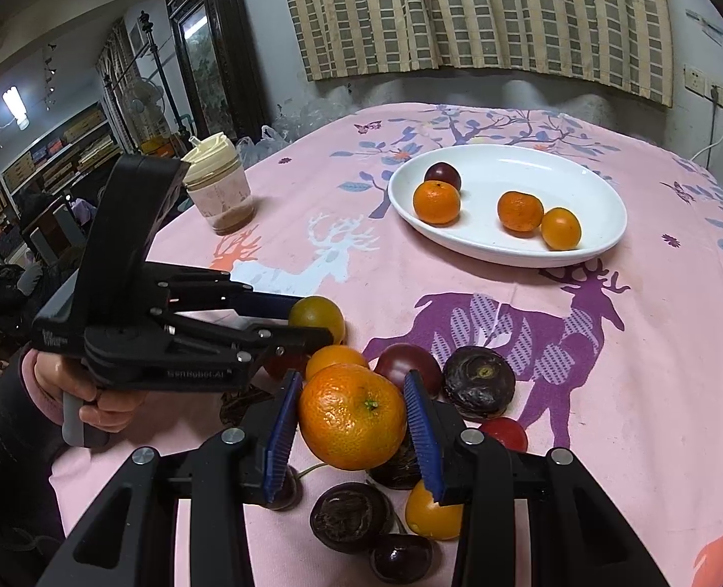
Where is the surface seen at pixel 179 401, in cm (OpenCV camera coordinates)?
(-14.2, 8.5, 20.3)

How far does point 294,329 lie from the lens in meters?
0.178

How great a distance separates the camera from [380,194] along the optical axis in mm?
370

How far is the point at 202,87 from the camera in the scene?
133.7cm

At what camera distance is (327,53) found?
1013 mm

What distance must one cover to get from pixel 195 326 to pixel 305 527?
4.75 inches

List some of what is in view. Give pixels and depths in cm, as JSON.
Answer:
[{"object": "orange mandarin", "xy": [352, 415], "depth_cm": 10.3}, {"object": "lidded jar", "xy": [218, 192], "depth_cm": 34.2}]

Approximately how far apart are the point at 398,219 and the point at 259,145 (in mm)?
1166

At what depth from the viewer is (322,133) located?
613 millimetres

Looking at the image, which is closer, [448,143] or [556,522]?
[556,522]

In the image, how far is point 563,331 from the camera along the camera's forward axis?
18.1cm

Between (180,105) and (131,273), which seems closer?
(131,273)

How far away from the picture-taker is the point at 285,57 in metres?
1.195

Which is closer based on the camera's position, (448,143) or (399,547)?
(399,547)

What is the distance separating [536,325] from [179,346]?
217 mm

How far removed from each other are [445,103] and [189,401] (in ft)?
4.022

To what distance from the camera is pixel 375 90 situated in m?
1.116

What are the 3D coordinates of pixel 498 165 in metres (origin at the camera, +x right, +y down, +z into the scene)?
(0.181, -0.168, 0.355)
